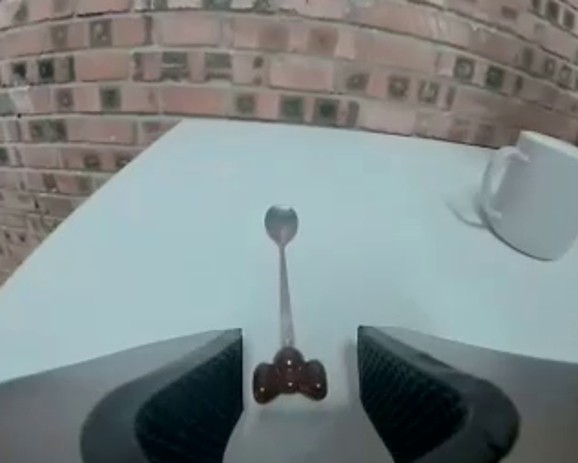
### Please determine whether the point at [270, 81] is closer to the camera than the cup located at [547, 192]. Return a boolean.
false

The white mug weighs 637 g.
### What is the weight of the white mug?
637 g

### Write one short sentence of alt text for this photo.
A gripper reaches toward a spoon on a white table, with a mug to the right and a brick wall behind.

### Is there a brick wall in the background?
Yes, there is.

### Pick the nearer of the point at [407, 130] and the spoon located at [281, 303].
the spoon located at [281, 303]

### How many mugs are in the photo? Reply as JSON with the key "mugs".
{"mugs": 1}

